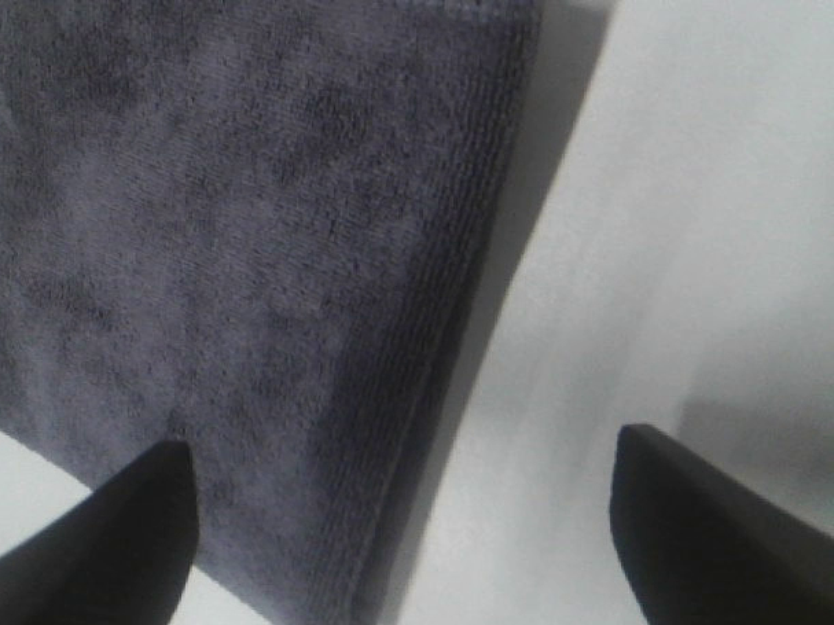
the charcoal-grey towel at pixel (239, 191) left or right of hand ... Left.
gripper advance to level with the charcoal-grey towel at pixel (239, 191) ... 3 in.
